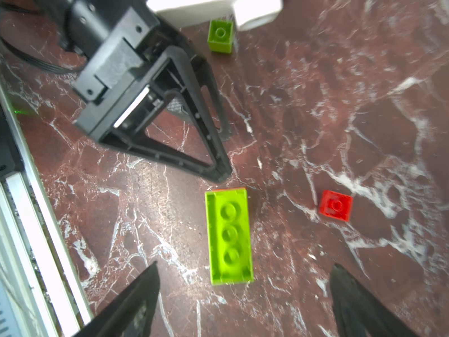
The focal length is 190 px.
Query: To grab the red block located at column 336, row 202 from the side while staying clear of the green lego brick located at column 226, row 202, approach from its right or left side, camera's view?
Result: right
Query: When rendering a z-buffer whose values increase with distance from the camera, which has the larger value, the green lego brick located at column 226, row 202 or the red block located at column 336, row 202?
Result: the red block
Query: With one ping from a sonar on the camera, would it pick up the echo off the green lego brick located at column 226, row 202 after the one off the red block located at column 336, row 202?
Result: no
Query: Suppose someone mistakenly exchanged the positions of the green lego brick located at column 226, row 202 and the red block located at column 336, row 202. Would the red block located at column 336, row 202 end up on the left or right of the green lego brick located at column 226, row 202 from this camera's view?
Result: left
